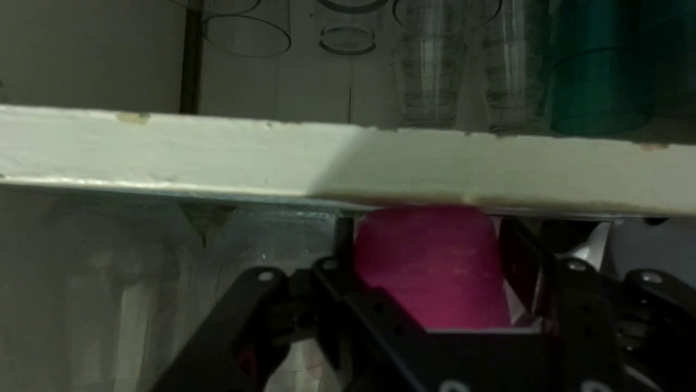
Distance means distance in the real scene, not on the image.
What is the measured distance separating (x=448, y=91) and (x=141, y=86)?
274 millimetres

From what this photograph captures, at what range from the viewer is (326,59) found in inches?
16.53

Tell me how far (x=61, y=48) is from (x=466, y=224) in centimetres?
23.3

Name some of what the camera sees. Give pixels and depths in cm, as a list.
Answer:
- pale shelf (163,155): 11.4 cm
- pink cup (435,277): 14.3 cm

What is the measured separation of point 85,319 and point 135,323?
2.4cm

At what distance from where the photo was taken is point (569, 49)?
0.395 metres

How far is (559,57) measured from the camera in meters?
0.400

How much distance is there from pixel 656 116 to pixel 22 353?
48.6 cm

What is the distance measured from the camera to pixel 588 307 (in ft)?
0.316

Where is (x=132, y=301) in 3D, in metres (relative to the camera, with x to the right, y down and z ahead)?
(-0.110, 0.053, 0.202)

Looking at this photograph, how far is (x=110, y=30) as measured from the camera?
269 millimetres

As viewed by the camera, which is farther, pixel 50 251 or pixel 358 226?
pixel 50 251

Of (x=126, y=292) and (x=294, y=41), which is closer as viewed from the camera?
(x=126, y=292)

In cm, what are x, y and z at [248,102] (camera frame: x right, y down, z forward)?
(-10.8, -10.0, 42.2)

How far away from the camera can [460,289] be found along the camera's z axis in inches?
5.59

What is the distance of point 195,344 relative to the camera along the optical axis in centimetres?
9.0

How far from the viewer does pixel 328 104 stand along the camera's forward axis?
425mm

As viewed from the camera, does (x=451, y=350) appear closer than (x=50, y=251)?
Yes
